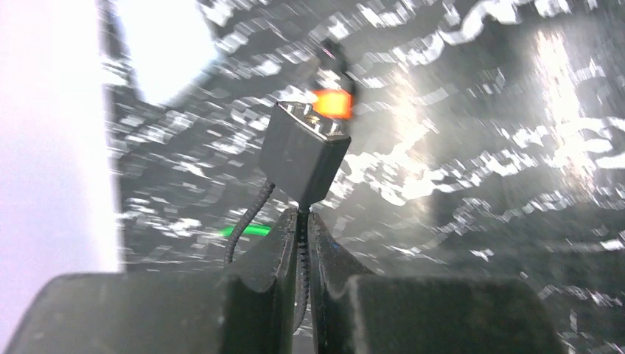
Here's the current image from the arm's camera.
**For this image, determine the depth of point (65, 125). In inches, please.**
21.4 in

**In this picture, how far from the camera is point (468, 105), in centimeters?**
30.2 cm

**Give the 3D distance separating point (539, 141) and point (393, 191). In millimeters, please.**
135 mm

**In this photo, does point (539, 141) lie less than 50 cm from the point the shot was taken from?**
yes

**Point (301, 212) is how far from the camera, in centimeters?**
13.2 cm

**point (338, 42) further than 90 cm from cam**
no

